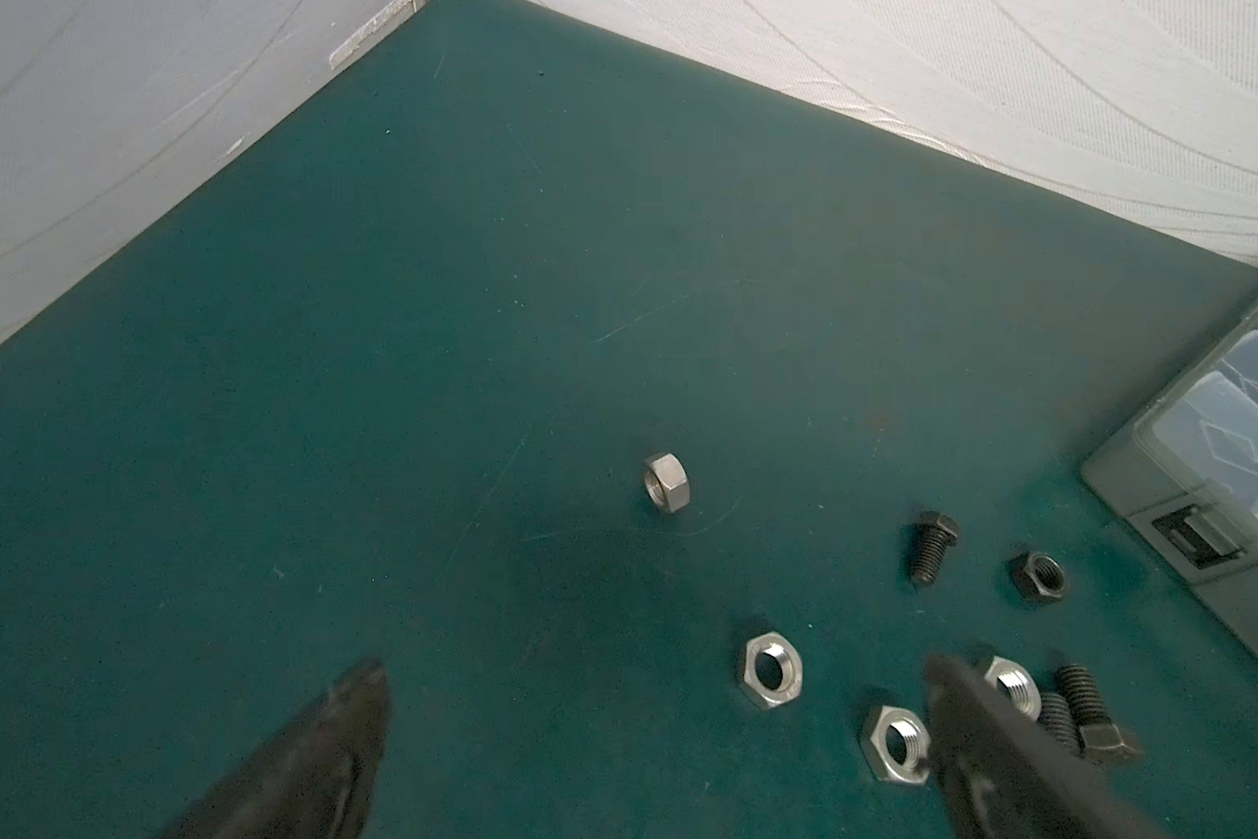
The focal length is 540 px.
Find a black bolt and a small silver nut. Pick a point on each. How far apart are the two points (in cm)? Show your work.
Black bolt: at (934, 528), depth ≈ 26.1 cm
Small silver nut: at (773, 646), depth ≈ 22.2 cm
Difference in the image plane ≈ 9.3 cm
Depth difference = 26.1 − 22.2 = 3.9 cm
Distance = √(difference in the image plane² + depth difference²) = √(9.3² + 3.9²) = 10.1 cm
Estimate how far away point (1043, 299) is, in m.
0.388
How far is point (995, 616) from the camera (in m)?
0.255
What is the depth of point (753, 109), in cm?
45.7
